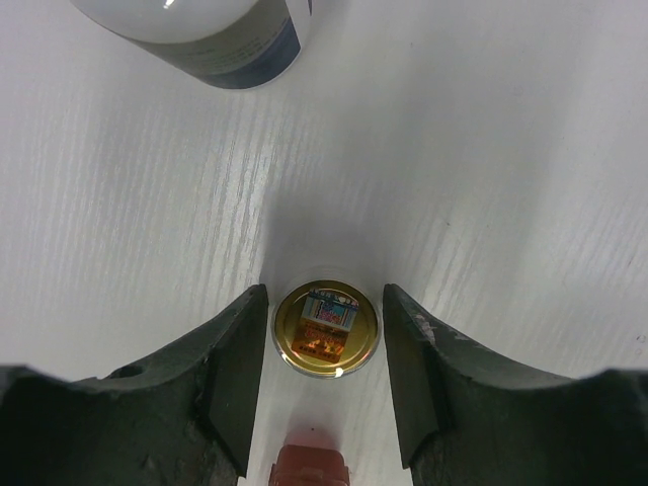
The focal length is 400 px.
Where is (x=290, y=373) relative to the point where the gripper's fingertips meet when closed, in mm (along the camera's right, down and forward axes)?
(-14, 33, 8)

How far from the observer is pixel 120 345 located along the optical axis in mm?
155

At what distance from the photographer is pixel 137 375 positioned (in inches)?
2.77

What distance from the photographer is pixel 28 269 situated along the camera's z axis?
0.488 ft

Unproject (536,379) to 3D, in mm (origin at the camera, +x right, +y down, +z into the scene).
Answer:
(33, 22, 63)

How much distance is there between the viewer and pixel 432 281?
0.149 meters

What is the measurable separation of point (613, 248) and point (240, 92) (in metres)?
0.147

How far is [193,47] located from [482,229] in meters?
0.112

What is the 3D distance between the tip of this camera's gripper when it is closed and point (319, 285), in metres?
0.012

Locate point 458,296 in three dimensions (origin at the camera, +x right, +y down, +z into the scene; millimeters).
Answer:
(49, 21, 150)

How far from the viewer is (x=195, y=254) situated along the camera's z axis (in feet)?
0.483

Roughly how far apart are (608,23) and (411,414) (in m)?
0.140

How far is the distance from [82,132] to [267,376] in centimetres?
11.3

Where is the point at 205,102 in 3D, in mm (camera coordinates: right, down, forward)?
(-43, -48, 136)

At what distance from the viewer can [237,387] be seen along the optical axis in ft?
0.317

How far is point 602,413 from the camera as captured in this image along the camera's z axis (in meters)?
0.036

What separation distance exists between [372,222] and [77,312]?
11.9 cm

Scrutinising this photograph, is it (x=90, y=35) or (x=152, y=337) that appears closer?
(x=90, y=35)

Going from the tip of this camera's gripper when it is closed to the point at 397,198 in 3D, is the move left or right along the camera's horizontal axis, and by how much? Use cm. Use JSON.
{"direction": "right", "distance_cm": 2.7}

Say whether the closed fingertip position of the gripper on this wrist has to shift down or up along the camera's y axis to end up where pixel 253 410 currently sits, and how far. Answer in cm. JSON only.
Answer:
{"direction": "down", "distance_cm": 3.1}

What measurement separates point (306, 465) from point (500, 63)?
15.9cm

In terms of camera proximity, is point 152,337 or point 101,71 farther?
point 152,337

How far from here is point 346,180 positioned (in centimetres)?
14.1

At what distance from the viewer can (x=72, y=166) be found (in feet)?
0.461
